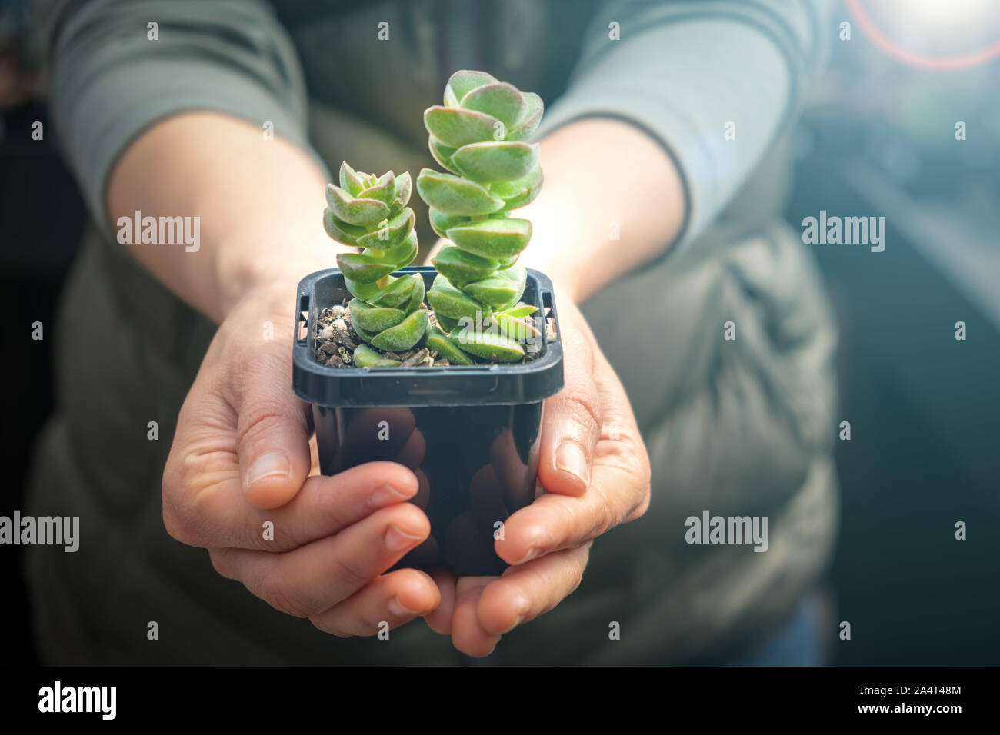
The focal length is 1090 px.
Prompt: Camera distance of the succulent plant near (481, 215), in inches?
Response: 11.4

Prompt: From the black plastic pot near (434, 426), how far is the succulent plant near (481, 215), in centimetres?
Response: 5.8

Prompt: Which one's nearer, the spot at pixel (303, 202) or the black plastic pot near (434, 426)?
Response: black plastic pot near (434, 426)

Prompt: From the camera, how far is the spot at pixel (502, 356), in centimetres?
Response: 29.0

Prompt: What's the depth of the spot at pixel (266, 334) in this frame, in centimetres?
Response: 32.3

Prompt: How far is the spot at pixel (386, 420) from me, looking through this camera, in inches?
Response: 11.2

